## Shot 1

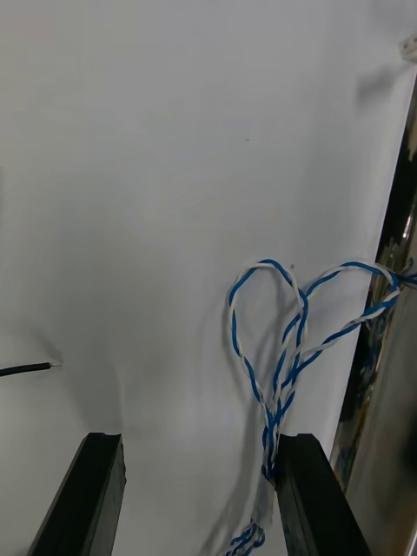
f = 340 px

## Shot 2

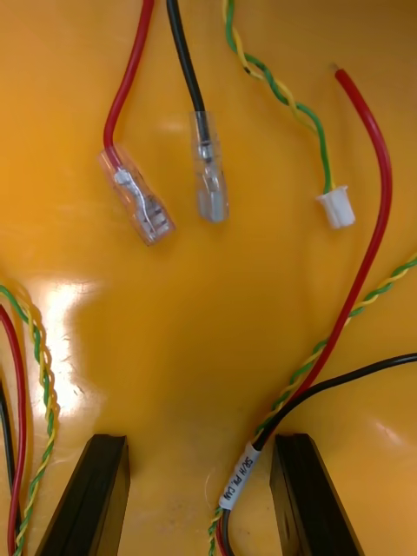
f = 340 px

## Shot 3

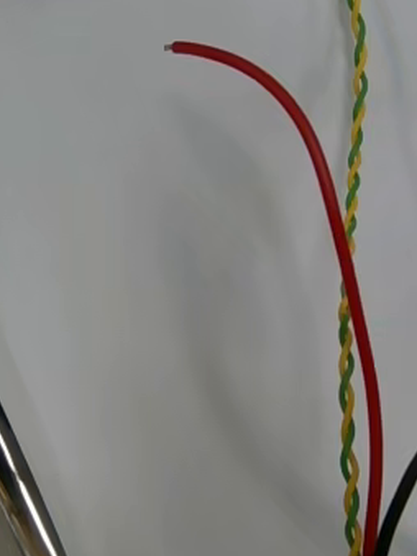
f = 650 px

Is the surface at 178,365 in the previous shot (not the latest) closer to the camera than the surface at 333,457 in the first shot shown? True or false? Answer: true
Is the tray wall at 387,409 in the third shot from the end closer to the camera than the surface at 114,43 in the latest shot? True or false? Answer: true
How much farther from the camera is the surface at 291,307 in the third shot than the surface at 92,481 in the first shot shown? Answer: 6.1 cm
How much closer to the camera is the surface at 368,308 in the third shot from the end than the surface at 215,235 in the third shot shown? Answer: 3.7 cm
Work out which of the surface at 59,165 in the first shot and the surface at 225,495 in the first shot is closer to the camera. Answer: the surface at 59,165 in the first shot
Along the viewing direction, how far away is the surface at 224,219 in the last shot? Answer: 13.9 cm
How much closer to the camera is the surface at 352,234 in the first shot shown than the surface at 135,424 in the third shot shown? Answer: 6.0 cm
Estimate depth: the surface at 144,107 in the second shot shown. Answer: 7.1 cm
